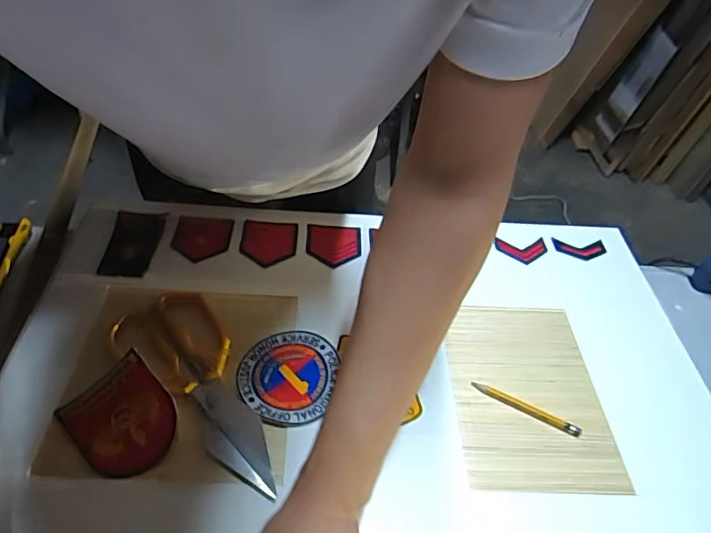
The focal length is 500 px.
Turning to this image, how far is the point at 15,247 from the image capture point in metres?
0.536

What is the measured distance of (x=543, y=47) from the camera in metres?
0.264

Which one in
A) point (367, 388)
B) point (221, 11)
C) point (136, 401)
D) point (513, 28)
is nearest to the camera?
point (221, 11)

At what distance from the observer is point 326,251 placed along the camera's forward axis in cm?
58.6

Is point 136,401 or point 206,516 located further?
point 136,401

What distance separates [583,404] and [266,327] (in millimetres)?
314

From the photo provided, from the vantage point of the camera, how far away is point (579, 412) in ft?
1.574

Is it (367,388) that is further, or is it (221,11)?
(367,388)

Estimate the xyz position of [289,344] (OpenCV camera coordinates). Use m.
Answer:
(-0.065, 0.076, 0.491)

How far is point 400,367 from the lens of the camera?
1.148 ft

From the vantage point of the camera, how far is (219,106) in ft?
0.925

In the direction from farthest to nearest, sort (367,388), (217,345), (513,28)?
(217,345)
(367,388)
(513,28)

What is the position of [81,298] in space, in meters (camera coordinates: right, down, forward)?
(-0.278, 0.032, 0.502)

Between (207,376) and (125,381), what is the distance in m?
0.070

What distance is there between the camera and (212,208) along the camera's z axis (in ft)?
2.021

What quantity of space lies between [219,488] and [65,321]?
0.231m

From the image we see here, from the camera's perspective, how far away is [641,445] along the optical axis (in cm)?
54.8

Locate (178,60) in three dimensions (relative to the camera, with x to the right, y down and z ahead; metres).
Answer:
(-0.088, -0.102, 0.247)

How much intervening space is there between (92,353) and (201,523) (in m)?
0.191

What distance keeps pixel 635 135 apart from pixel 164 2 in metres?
2.161

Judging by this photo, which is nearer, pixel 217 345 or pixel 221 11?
pixel 221 11

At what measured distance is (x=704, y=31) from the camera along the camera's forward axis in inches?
69.32

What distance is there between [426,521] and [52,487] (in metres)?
0.442
